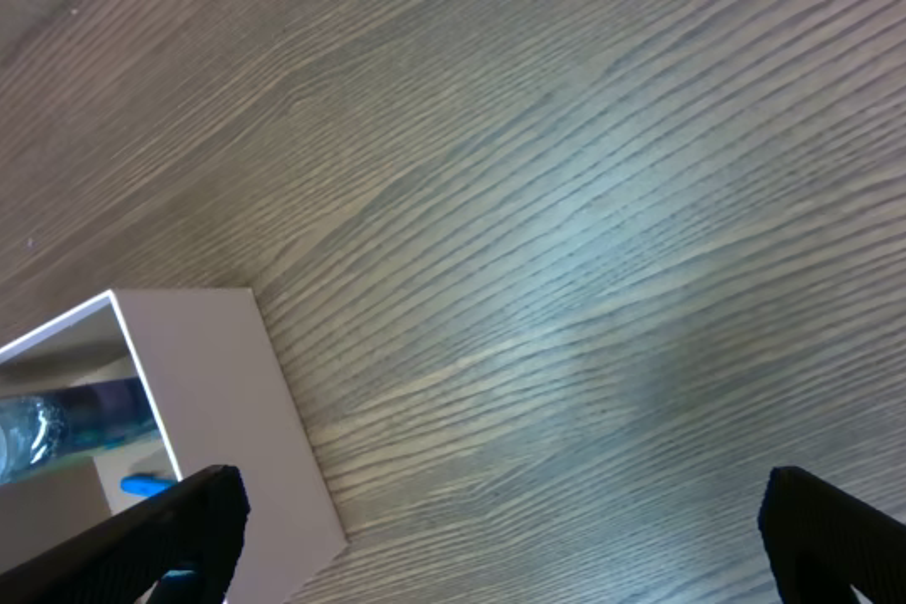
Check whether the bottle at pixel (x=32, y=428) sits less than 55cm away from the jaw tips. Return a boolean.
true

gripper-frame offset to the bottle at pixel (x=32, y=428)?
left: 25.0cm, down: 11.2cm, forward: 16.1cm

